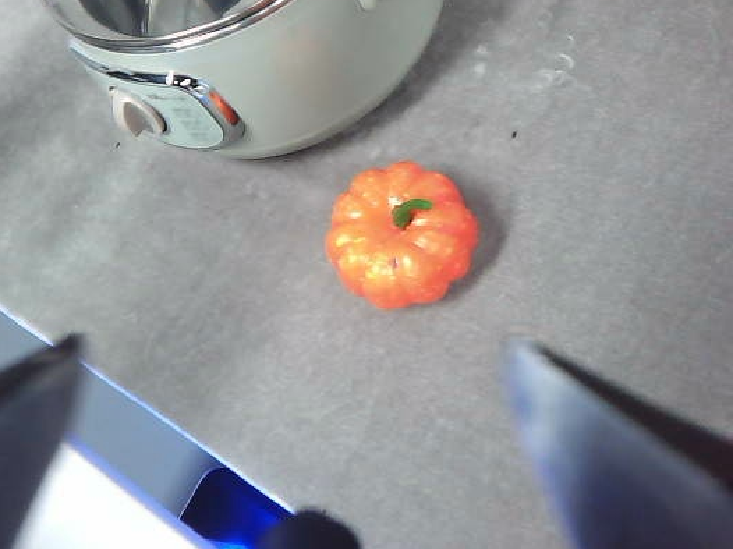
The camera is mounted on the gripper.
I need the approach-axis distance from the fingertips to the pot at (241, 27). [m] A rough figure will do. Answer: 0.22 m
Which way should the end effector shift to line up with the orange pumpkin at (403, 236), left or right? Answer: Right
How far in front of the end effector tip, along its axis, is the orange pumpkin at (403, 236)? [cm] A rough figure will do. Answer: 19 cm
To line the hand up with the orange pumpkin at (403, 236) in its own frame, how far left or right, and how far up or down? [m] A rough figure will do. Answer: Right by 0.06 m, down by 0.05 m
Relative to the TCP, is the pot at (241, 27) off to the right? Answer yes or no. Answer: No
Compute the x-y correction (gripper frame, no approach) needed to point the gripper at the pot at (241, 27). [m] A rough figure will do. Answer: Left by 0.03 m, up by 0.05 m
